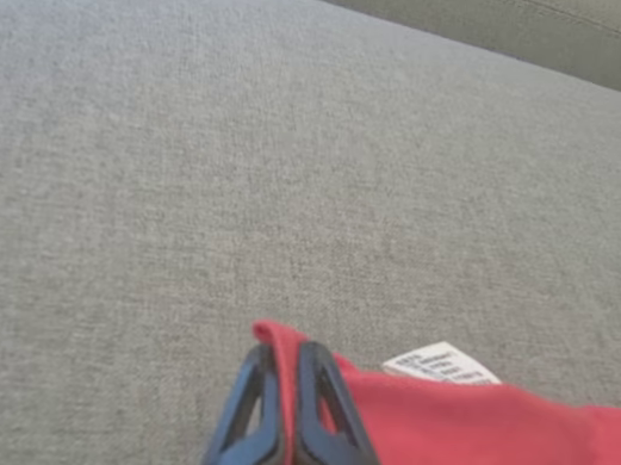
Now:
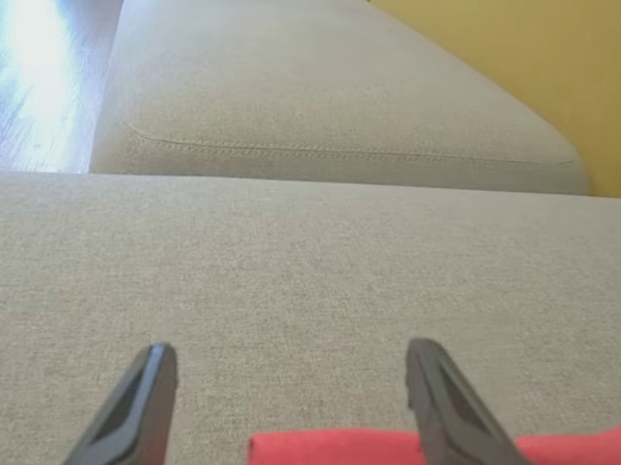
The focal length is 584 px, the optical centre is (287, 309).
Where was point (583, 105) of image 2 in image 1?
out of view
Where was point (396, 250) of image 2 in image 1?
[616, 246]
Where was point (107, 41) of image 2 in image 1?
out of view
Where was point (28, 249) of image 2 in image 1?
out of view
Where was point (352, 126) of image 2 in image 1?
out of view
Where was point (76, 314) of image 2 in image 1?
[89, 351]
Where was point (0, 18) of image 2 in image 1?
out of view
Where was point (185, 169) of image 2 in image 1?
out of view
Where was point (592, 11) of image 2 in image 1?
out of view
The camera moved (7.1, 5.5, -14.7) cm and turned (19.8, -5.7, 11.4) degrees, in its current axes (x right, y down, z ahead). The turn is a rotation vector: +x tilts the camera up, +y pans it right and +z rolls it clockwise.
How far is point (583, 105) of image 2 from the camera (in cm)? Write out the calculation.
In image 1: out of view, so can't triangulate
Depth by eye ≈ 73.8 cm
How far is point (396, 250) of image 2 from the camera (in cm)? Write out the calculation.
In image 1: (616, 246)
Lens distortion: small
Corrected for the turn = (616, 246) rotated by (-19.8, 5.7, -11.4) degrees = (699, 376)
Disparity in x = 699 − 396 = 303 px
Pixels from centre = 699 − 287 = 412 px
Depth = (focal length × move right − pixels from centre × move ahead) ÷ disparity = (584 × 7.1 − 412 × (-14.7)) ÷ 303 = (4146.4 − (-6056.4)) ÷ 303 = 10202.8 ÷ 303 = 33.7 cm
